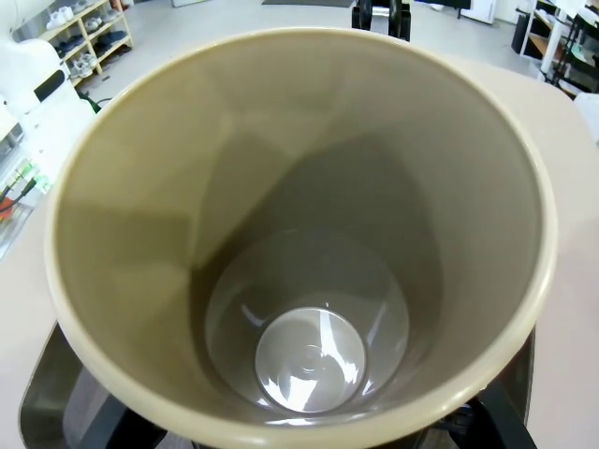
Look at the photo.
Check: point [17, 267] nearer than 100 millimetres to camera?
Answer:
no
Check: point [532, 24] nearer than 800 millimetres to camera?
Answer:
no
Check: point [577, 150] nearer than 100 millimetres to camera?
Answer:
no
Check: point [535, 350] nearer than 70 millimetres to camera?
Answer:
no
Check: point [557, 343] nearer than 300 millimetres to camera?
Answer:
yes
Check: point [540, 56] nearer than 4000 millimetres to camera?
Answer:
yes
